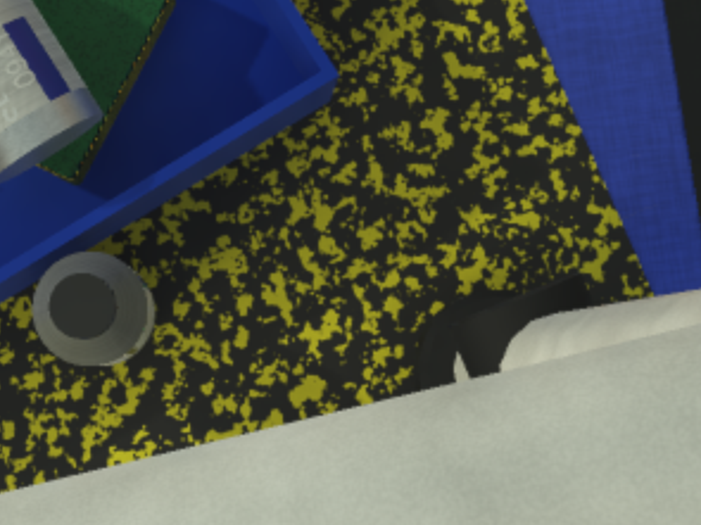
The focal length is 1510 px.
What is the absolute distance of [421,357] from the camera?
77.1 centimetres

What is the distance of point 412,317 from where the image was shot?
0.804 m

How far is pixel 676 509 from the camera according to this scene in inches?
8.94

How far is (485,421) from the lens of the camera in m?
0.242

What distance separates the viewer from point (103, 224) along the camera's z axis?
29.01 inches

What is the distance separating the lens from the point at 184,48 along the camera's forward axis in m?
0.802

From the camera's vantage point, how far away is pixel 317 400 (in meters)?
0.798

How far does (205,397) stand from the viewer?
2.604 feet
